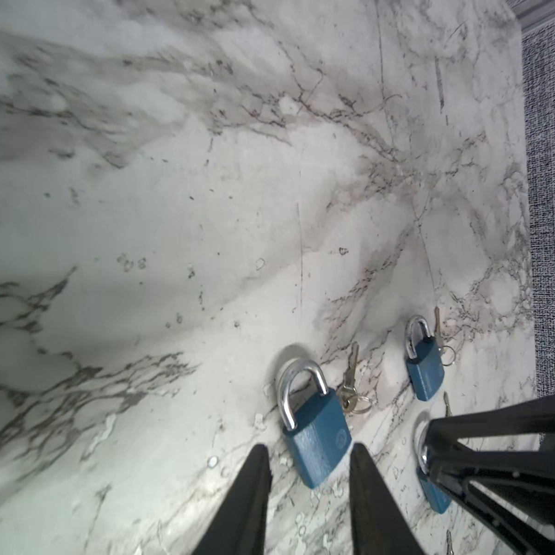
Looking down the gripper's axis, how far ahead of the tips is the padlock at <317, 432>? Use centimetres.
5.4 centimeters
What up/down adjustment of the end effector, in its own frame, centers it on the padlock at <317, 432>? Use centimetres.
down 5.3 centimeters
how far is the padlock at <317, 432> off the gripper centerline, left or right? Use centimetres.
right 0.7 centimeters
